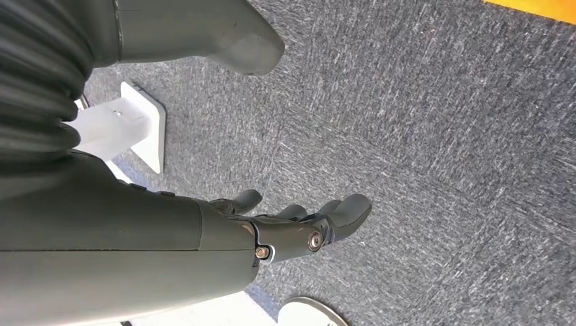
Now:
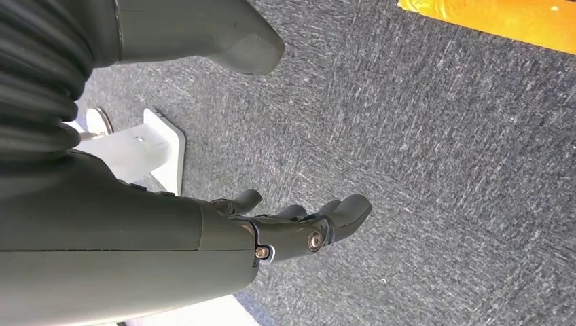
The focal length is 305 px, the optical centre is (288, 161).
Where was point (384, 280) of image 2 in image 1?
[362, 242]
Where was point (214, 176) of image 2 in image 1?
[196, 149]
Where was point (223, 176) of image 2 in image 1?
[206, 149]
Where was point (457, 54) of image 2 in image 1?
[432, 17]
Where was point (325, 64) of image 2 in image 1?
[304, 30]
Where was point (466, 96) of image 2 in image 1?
[440, 60]
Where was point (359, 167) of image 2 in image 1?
[339, 134]
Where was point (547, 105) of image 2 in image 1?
[514, 66]
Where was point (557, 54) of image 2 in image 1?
[524, 15]
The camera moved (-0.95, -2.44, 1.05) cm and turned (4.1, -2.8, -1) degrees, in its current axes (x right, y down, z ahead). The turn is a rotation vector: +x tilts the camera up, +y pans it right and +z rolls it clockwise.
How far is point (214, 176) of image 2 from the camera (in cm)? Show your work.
In image 1: (196, 149)
Lens distortion: small
With the camera's turn undone = (196, 149) rotated by (-4.1, 2.8, 1) degrees = (212, 169)
Disparity in y = 169 − 176 = -7 px, too small to triangulate
Depth ≈ 116.7 cm
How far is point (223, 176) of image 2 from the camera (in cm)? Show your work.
In image 1: (206, 149)
Lens distortion: small
With the camera's turn undone = (206, 149) rotated by (-4.1, 2.8, 1) degrees = (222, 170)
Disparity in y = 170 − 176 = -6 px, too small to triangulate
Depth ≈ 111.9 cm
